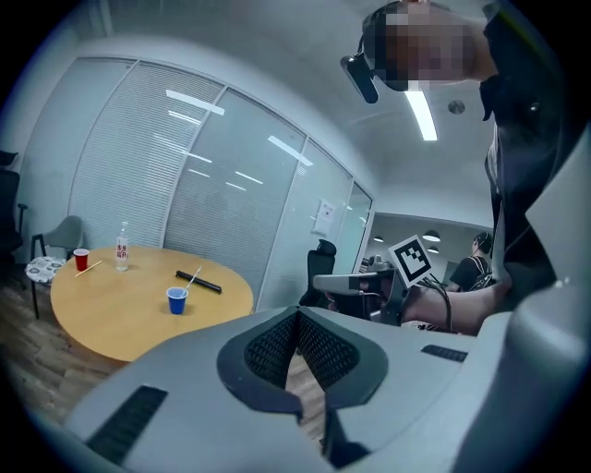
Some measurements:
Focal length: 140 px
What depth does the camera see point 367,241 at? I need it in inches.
I'd say 111.1 in.
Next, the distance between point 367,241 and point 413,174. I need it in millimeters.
About 1804 mm apart.
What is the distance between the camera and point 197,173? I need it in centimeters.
Point 197,173 sits about 102.3 cm away.
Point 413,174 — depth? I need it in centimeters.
About 229.2 cm.
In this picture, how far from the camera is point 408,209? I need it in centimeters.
228.8 cm from the camera.
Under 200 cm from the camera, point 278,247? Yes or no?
Yes.
